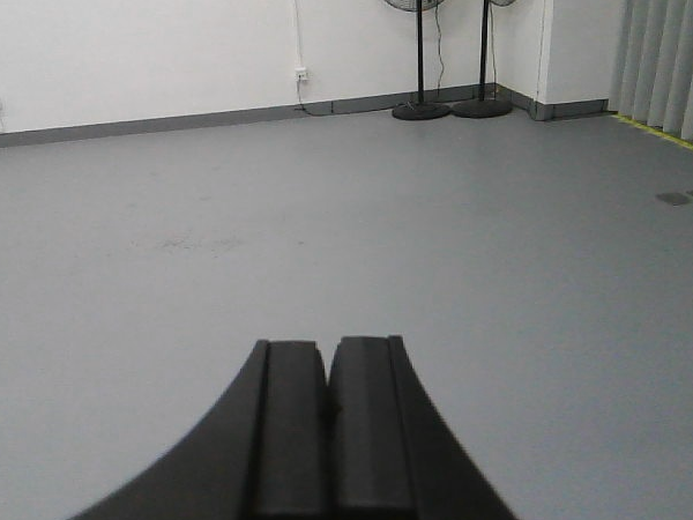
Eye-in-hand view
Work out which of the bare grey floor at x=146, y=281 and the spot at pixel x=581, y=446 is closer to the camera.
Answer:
the spot at pixel x=581, y=446
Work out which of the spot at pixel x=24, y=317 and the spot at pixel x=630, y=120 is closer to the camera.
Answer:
the spot at pixel x=24, y=317
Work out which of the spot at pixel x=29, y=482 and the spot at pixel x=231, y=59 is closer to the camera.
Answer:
the spot at pixel x=29, y=482
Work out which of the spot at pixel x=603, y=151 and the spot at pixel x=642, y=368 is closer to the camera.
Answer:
the spot at pixel x=642, y=368
